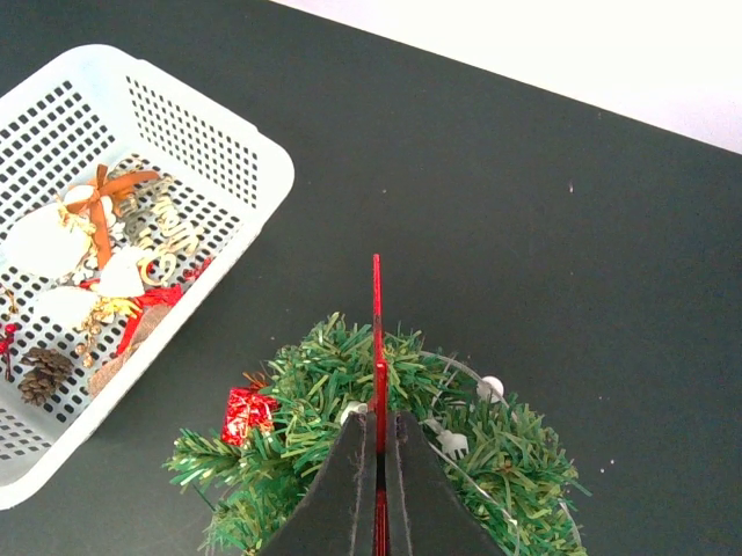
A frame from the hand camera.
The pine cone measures 4.6 cm across.
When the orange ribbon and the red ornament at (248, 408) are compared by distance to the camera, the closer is the red ornament.
